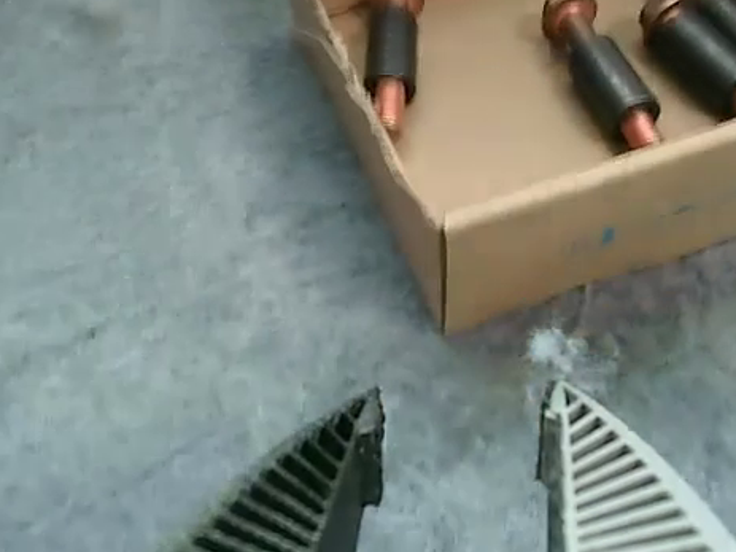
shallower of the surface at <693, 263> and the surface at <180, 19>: The surface at <693, 263>
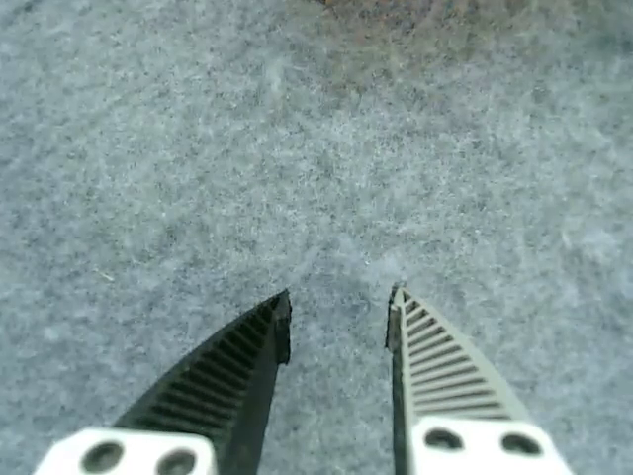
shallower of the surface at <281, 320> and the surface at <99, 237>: The surface at <281, 320>
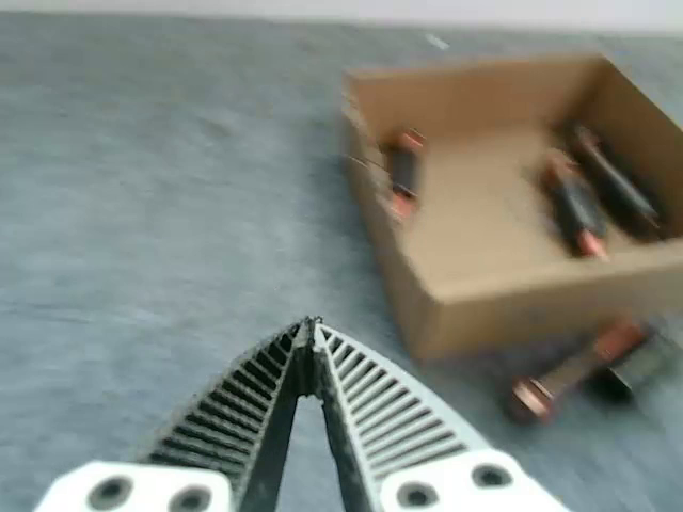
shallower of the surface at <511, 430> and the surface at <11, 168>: The surface at <511, 430>
